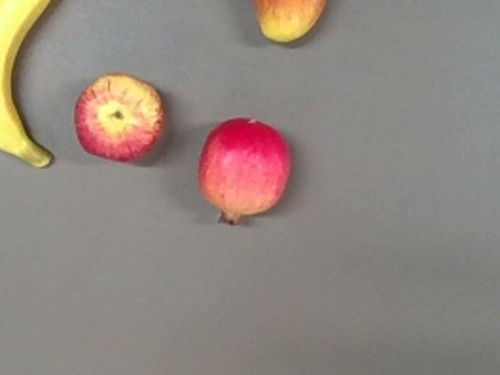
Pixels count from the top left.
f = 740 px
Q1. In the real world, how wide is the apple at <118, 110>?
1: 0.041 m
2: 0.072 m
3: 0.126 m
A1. 2

